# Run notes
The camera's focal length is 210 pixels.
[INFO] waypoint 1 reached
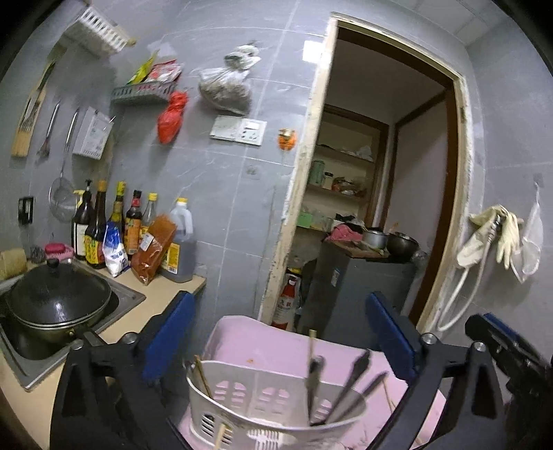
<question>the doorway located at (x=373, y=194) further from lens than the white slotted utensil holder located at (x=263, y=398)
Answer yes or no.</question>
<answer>yes</answer>
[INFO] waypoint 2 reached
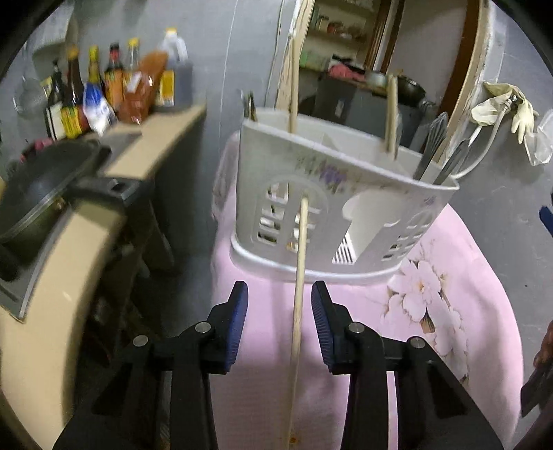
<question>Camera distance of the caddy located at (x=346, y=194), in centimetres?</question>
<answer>12.2 centimetres, roughly.</answer>
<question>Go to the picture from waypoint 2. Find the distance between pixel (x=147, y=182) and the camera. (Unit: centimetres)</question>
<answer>It's about 15.5 centimetres away.</answer>
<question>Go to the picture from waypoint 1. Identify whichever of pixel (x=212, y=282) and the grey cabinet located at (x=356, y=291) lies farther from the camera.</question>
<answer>That's the grey cabinet located at (x=356, y=291).</answer>
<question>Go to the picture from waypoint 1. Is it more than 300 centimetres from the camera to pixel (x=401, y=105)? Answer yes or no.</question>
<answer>no</answer>
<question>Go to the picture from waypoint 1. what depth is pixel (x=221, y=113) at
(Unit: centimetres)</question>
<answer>Depth: 60.8 centimetres.</answer>
